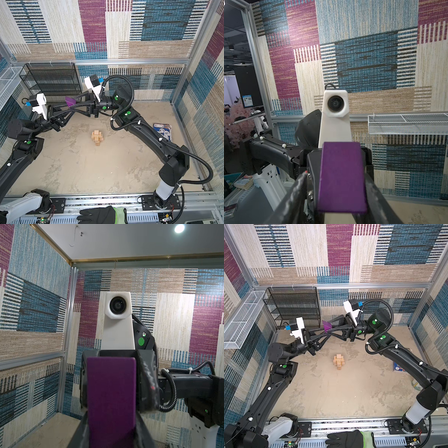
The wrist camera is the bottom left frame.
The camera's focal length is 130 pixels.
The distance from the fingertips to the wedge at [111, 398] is 25 mm.
